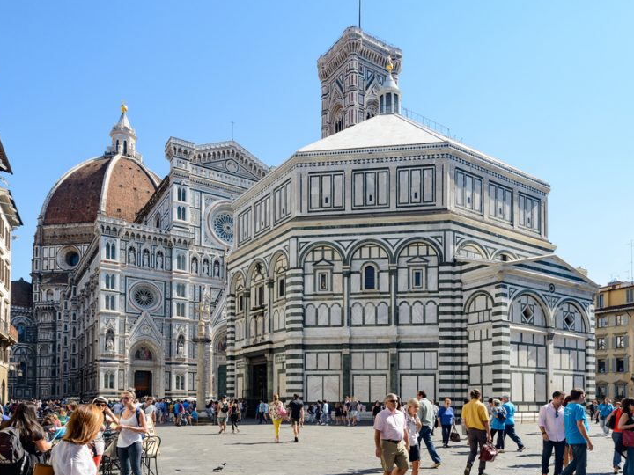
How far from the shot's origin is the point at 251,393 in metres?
43.7

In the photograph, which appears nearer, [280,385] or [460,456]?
[460,456]

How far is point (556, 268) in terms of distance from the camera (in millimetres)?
38324

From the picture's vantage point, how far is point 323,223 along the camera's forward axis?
39366mm

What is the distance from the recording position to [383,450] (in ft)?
37.4

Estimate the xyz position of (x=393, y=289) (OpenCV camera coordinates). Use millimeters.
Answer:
(3899, 2676, 38088)

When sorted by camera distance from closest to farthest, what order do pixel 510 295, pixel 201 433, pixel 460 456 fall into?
pixel 460 456, pixel 201 433, pixel 510 295

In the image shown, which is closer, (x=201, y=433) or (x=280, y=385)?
(x=201, y=433)

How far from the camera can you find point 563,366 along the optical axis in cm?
3829

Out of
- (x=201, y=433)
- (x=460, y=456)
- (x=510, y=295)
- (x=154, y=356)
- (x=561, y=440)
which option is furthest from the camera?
(x=154, y=356)

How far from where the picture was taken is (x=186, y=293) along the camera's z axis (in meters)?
71.5

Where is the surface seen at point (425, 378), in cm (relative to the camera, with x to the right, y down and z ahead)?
(544, 707, 3710)

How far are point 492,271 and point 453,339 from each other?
160 inches

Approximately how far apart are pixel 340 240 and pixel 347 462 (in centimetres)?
2269

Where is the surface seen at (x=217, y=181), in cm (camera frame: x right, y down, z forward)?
(-993, -557, 7533)

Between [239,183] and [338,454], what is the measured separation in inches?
2338

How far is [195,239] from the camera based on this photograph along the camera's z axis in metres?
73.2

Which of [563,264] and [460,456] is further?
[563,264]

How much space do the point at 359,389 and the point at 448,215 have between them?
9.99 metres

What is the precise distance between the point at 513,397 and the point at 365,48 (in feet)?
172

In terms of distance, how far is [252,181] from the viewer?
78625 millimetres

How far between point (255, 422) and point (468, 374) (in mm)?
11185

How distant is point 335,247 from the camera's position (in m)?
39.2
